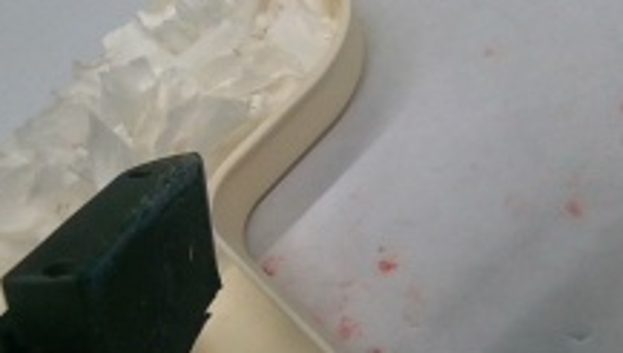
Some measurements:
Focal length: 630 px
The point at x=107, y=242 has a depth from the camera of 0.080 m.
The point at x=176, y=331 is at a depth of 0.094 m.
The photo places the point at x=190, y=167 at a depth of 0.104 m.
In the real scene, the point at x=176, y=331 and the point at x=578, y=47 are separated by 0.123 m, point to point.
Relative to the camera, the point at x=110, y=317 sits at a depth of 0.077 m.
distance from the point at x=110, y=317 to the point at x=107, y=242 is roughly 0.009 m
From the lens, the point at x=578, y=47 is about 0.157 m away.
